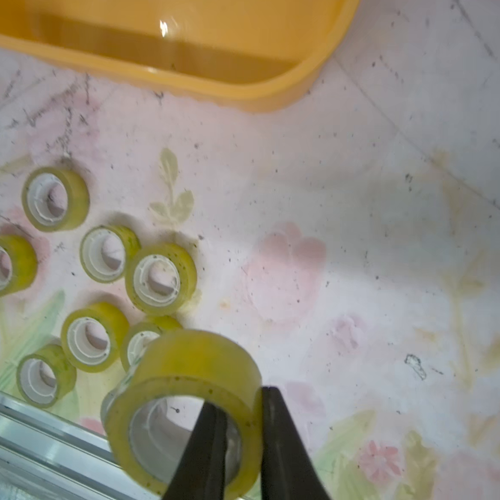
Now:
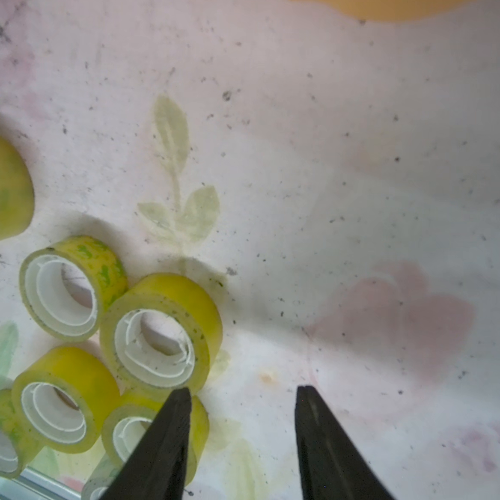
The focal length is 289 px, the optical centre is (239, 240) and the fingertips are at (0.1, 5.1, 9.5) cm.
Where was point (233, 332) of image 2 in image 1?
[203, 276]
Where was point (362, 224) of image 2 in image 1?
[265, 204]
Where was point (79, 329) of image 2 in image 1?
[112, 276]
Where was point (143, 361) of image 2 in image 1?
[150, 295]
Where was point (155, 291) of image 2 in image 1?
[158, 245]
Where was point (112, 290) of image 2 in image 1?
[133, 251]
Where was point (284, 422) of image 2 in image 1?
[237, 334]
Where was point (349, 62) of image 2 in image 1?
[250, 130]
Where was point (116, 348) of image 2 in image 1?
[134, 285]
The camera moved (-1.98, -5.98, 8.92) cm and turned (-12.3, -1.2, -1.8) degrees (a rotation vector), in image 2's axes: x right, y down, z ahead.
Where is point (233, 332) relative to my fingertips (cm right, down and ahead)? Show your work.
Same point in image 1: (203, 276)
Lens distortion: small
With the camera's turn undone = (203, 276) rotated by (12.3, 1.2, 1.8) degrees = (209, 213)
Parallax in y = 213 − 332 = -119 px
Pixels from centre = 213 − 240 = -27 px
Depth = (focal length × move down − pixels from centre × move ahead) / parallax = (289 × (-5.98) − (-27) × 8.92) / (-119) = (-1728.22 − (-240.84)) / (-119) = -1487.38 / (-119) = 12.5 cm
Right of the camera ≈ -0.2 cm
Down from the camera ≈ 3.7 cm
Offset = (right, down, depth) − fingertips = (-0.2, 3.7, 12.5) − (0.1, 5.1, 9.5) = (-0.3, -1.4, 3.0) cm
Between the fingers? no
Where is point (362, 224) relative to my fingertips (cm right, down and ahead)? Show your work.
Same point in image 1: (265, 204)
Lens distortion: small
With the camera's turn undone = (265, 204) rotated by (12.3, 1.2, 1.8) degrees = (275, 139)
Parallax in x = 275 − 362 = -87 px
Pixels from centre = 275 − 239 = 36 px
Depth = (focal length × move right − pixels from centre × move ahead) / parallax = (289 × (-1.98) − 36 × 8.92) / (-87) = (-572.22 − 321.12) / (-87) = -893.34 / (-87) = 10.3 cm
Right of the camera = (x − centre x) × depth / focal length = (362 − 239) × 10.3 / 289 = 4.4 cm
Down from the camera = (y − centre y) × depth / focal length = (224 − 240) × 10.3 / 289 = -0.6 cm
Offset = (right, down, depth) − fingertips = (4.4, -0.6, 10.3) − (0.1, 5.1, 9.5) = (4.3, -5.7, 0.8) cm
Between the fingers? no
